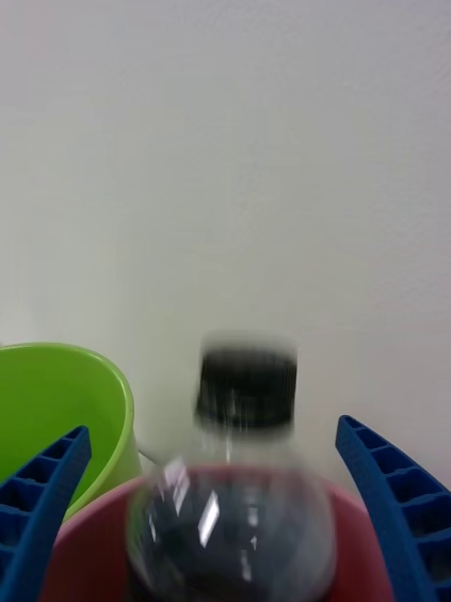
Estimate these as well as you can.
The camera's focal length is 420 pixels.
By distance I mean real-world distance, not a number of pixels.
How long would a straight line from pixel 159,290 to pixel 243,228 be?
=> 11.5 centimetres.
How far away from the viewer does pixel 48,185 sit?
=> 41.1 centimetres.
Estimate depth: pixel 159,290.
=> 36.4 centimetres.
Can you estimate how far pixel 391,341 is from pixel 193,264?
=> 15.3 centimetres.
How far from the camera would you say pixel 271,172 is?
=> 25.1 centimetres.
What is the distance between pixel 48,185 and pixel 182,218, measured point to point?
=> 18.3 centimetres.
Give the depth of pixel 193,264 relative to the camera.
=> 32.4 centimetres.
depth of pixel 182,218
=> 31.1 centimetres.
